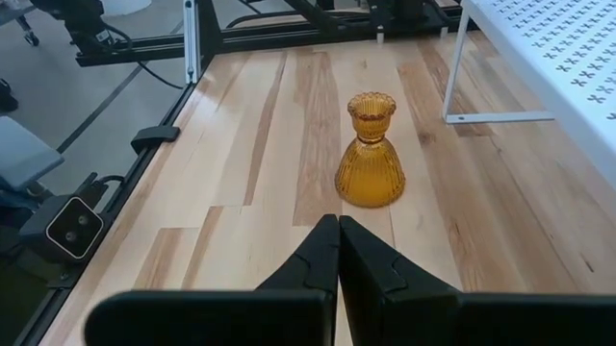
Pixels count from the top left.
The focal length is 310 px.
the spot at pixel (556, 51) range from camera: 0.187 metres
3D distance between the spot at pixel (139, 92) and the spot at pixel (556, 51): 2.494 metres
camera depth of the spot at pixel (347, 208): 0.292 metres
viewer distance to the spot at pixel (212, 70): 0.536 metres
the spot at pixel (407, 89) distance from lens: 0.422 metres
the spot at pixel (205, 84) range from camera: 0.503 metres
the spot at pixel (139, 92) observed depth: 2.219 metres
